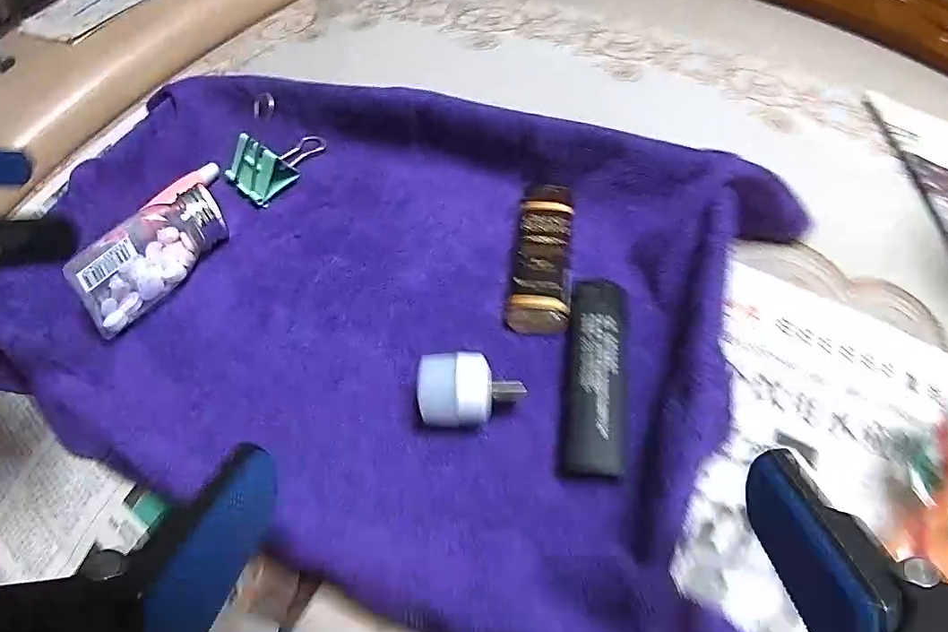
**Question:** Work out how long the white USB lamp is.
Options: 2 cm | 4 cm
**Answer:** 4 cm

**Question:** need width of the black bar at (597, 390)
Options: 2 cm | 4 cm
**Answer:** 2 cm

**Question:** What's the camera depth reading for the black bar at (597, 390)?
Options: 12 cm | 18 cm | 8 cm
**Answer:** 18 cm

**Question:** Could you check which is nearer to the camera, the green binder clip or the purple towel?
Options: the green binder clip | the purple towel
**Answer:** the purple towel

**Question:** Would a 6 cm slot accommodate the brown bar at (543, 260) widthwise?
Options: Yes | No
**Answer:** Yes

